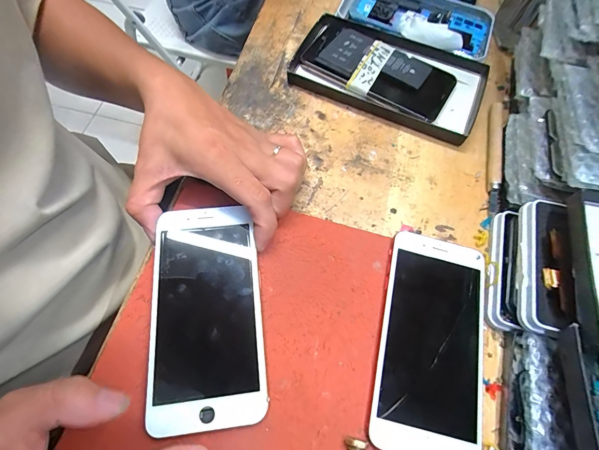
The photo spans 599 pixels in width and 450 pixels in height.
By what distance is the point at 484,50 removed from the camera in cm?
35.2

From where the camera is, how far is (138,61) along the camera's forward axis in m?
0.271

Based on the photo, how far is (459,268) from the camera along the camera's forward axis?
264 mm

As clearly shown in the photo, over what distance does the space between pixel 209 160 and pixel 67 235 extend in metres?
0.158

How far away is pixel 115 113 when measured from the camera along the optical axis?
109.5 cm

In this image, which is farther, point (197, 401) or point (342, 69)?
point (342, 69)

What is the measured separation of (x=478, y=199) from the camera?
298 mm

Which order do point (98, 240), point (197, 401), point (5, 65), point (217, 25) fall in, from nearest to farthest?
point (197, 401) < point (5, 65) < point (98, 240) < point (217, 25)

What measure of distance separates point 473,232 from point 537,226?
1.91 inches

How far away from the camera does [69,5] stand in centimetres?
30.8

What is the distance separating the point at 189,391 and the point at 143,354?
0.147ft

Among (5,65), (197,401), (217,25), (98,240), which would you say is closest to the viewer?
(197,401)

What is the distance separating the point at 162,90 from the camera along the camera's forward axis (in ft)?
0.851

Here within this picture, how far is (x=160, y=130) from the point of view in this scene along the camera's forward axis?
250 mm

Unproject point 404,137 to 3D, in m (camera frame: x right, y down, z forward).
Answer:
(0.104, -0.087, 0.323)

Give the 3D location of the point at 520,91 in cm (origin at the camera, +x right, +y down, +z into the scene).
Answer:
(20.4, -12.3, 29.9)

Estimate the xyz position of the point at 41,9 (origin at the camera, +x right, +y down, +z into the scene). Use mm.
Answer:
(-240, -200, 302)

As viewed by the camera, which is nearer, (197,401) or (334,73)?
(197,401)

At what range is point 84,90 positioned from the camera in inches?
13.74

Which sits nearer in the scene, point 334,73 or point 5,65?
point 5,65

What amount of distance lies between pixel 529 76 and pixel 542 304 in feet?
0.681

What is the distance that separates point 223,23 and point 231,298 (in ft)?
2.089

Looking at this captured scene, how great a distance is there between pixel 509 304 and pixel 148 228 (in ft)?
0.916
